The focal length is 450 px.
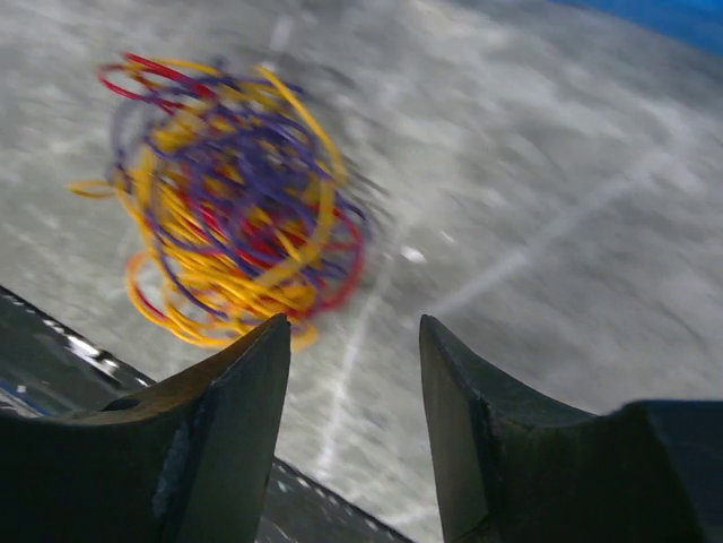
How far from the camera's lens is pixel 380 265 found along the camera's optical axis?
0.186m

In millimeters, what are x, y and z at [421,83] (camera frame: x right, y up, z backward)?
(19, 67, -160)

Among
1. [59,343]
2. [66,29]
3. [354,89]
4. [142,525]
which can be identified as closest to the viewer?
[142,525]

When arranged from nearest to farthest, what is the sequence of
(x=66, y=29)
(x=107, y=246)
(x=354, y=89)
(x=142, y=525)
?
(x=142, y=525), (x=354, y=89), (x=66, y=29), (x=107, y=246)

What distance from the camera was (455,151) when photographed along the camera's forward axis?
0.165m

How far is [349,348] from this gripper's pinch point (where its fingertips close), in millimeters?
55

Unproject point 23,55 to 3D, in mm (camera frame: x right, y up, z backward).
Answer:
(-154, 95, -196)

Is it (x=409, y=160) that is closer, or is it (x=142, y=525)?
(x=142, y=525)

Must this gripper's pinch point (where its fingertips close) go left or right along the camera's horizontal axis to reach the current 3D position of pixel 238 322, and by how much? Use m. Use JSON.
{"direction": "left", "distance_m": 0.051}

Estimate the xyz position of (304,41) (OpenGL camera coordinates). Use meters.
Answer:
(-0.025, 0.085, -0.165)

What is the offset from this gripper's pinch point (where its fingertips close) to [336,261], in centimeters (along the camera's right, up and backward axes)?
(-0.9, 2.2, -3.6)

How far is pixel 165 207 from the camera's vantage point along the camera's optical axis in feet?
0.543

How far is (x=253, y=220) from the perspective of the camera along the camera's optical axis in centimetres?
16.5

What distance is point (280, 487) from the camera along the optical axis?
0.777 ft

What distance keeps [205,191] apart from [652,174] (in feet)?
0.519

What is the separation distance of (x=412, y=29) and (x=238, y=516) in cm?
15.6

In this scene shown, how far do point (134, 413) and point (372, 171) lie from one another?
0.128 metres

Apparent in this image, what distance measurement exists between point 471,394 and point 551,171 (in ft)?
0.352

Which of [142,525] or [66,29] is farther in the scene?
[66,29]

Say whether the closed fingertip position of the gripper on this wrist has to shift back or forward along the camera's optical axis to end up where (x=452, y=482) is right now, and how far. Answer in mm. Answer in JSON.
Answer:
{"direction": "back", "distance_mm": 62}

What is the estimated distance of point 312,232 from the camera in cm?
16.8

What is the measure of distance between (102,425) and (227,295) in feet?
0.443

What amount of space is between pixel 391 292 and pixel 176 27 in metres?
0.137

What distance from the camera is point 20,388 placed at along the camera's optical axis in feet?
0.855

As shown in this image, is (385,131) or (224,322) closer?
(385,131)

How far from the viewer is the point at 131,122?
19.3cm

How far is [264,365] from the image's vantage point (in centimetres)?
11.1
